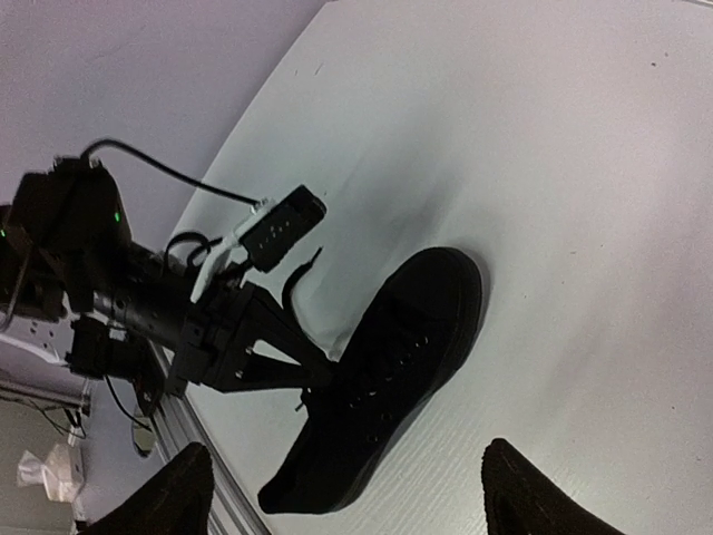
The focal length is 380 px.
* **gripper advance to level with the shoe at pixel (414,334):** 6 in
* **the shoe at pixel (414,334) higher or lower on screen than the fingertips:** higher
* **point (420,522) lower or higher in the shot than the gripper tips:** lower
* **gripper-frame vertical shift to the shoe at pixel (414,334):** 3 in down
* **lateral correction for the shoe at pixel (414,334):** right
